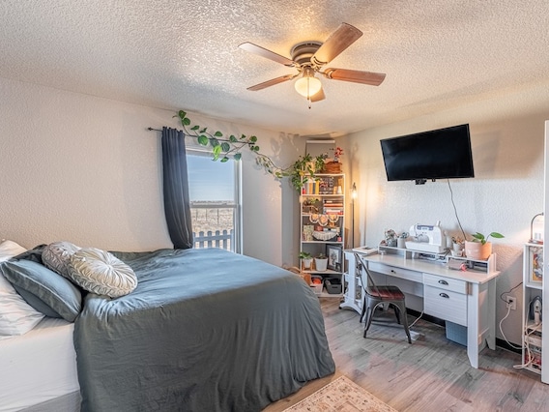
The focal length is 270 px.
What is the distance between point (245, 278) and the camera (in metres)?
1.91

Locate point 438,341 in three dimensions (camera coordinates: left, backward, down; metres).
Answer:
(-1.59, -2.59, 1.32)

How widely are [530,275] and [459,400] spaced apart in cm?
116

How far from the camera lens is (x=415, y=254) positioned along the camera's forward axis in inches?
118

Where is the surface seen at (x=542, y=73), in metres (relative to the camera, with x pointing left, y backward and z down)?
(-2.08, -2.08, -1.03)

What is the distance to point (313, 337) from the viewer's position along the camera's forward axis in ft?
6.54

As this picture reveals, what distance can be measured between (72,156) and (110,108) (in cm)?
60

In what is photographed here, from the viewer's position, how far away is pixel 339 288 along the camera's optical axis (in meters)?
3.76

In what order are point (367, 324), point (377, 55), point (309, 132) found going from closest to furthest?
point (377, 55)
point (367, 324)
point (309, 132)

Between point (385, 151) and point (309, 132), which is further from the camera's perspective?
point (309, 132)

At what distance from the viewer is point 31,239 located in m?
2.34

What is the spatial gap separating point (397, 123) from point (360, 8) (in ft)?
7.46

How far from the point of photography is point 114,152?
2.70m

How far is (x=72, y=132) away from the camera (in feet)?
8.17

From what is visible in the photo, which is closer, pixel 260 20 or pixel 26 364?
pixel 26 364

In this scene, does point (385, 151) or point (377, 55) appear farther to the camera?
point (385, 151)

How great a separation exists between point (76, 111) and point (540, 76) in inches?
159

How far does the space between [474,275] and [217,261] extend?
2280mm

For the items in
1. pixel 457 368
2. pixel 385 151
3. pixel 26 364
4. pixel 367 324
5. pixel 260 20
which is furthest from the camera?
pixel 385 151

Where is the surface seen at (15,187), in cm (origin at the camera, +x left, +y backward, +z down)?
(221, -226, -16)

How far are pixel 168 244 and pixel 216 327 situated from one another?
1724 millimetres

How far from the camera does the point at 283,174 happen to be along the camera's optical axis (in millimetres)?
3880

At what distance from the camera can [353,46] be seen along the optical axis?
1726 mm
